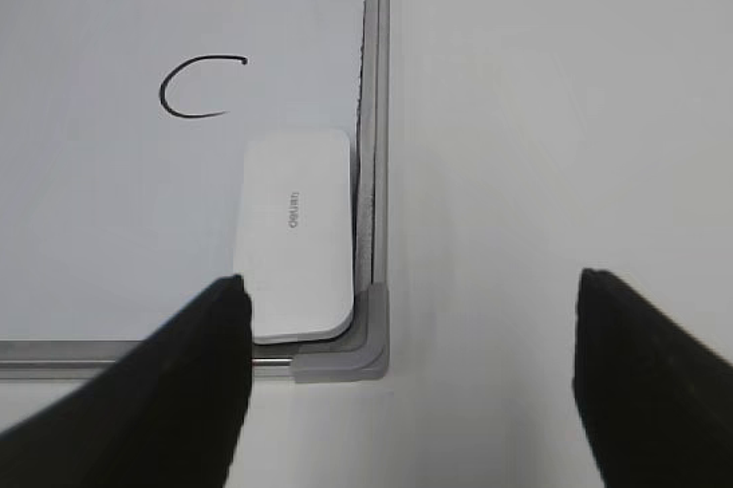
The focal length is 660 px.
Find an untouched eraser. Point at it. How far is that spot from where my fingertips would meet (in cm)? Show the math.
Where the fingertips would meet: pixel (412, 318), depth ≈ 12.1 cm
Untouched eraser: pixel (295, 225), depth ≈ 36.0 cm
Forward = object depth - fingertip depth = 36.0 - 12.1 = 23.9 cm
Right of the fingertips ≈ -6.6 cm
Down from the fingertips ≈ -0.1 cm
Distance = √(forward² + right² + down²) = √(23.9² + (-6.6)² + (-0.1)²) = 24.8 cm
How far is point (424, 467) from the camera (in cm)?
31.0
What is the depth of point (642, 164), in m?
0.42
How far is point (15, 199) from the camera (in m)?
0.39
